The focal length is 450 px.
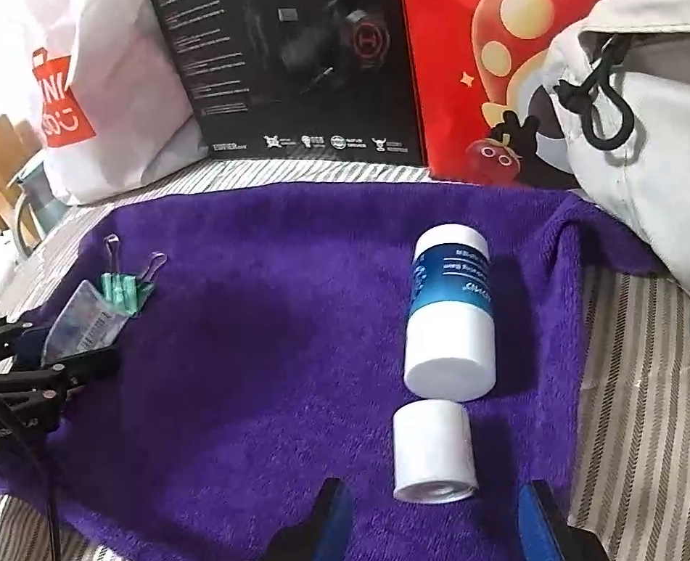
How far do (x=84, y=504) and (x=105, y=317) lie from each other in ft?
0.37

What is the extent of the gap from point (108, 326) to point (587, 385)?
0.889 feet

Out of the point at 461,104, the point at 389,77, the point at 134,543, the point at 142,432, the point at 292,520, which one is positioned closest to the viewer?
the point at 134,543

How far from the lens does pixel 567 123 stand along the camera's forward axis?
17.3 cm

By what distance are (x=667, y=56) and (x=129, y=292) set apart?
1.009ft

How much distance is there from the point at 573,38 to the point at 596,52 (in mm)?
18

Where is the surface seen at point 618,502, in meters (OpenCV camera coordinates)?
(0.104, 0.083, 0.132)

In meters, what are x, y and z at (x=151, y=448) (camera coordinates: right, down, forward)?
(-0.104, 0.079, 0.205)

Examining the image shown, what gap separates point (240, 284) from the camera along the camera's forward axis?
0.27 meters

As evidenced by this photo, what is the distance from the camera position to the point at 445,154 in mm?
275

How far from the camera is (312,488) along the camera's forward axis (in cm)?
16.8

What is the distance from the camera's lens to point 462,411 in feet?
0.50

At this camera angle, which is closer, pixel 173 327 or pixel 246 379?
pixel 246 379

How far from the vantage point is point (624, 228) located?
18.3 cm

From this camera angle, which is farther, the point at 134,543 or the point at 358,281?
the point at 358,281

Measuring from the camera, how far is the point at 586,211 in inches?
7.28

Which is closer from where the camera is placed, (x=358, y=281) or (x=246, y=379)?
(x=246, y=379)

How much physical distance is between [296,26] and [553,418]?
28.0 cm

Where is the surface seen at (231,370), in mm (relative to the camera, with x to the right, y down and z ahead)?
(-59, 44, 223)

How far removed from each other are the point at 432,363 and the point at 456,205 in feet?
0.32

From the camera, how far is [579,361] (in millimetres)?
143

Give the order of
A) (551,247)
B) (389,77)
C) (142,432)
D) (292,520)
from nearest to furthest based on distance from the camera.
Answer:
1. (292,520)
2. (551,247)
3. (142,432)
4. (389,77)

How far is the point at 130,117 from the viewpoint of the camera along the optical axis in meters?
0.35
